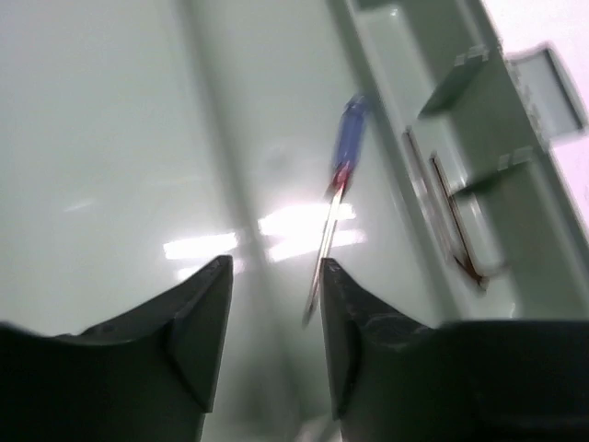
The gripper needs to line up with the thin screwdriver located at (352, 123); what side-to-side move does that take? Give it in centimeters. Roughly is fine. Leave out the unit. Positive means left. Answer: -5
